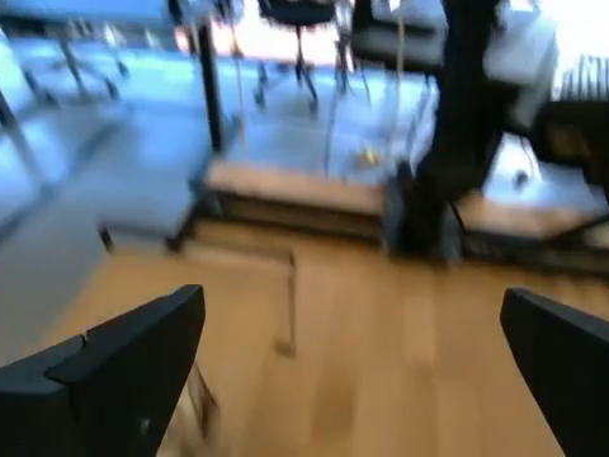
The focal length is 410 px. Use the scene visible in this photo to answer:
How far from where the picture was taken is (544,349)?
0.288 ft

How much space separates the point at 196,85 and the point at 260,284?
9.861 feet

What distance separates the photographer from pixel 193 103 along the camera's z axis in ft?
9.384

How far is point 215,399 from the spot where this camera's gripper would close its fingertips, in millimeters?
254

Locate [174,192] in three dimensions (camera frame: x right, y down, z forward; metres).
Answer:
(-0.667, -0.185, 2.125)

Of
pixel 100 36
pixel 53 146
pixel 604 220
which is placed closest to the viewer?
pixel 604 220

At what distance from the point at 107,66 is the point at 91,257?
2.095 meters

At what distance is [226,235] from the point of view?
67.1cm

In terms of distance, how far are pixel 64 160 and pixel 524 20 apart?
90.31 inches

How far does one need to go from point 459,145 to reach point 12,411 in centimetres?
57.2

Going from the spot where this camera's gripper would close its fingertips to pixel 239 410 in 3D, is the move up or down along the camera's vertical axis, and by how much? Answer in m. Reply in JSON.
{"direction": "down", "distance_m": 0.120}

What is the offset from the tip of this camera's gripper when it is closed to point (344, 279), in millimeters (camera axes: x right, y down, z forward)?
(47, 56, 498)

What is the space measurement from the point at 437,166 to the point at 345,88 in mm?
2722

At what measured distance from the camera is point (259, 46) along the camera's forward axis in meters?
3.089

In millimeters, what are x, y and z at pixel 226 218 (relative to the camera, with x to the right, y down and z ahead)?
(-129, -16, 685)

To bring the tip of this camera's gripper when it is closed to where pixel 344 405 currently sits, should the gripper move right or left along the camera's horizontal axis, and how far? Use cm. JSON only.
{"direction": "right", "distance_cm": 3.4}

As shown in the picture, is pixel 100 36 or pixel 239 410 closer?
pixel 239 410

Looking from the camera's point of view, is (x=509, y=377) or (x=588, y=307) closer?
(x=509, y=377)

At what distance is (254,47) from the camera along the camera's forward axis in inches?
122.08

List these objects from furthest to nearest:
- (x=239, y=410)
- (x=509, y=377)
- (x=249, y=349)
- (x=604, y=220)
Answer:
(x=604, y=220) → (x=509, y=377) → (x=249, y=349) → (x=239, y=410)

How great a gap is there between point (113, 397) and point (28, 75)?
373.4 cm

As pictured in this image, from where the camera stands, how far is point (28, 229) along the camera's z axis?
1890 millimetres

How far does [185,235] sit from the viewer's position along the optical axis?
660 millimetres

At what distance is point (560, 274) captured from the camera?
0.624 meters

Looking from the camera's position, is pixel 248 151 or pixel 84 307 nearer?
pixel 84 307

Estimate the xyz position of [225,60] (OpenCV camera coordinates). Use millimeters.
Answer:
(-616, -1310, 3218)

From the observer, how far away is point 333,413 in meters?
0.460
